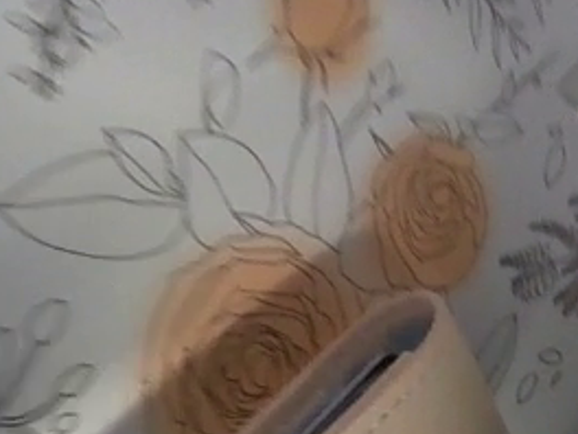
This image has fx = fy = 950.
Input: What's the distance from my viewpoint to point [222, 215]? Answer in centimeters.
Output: Roughly 13.5cm.
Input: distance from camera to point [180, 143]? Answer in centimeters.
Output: Roughly 13.1cm.
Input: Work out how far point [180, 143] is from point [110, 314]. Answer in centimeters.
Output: Roughly 2.5cm.
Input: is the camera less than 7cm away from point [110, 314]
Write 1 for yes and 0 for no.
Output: 0
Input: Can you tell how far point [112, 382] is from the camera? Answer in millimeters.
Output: Roughly 124mm.
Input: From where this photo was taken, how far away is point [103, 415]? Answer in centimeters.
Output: Roughly 12.3cm.
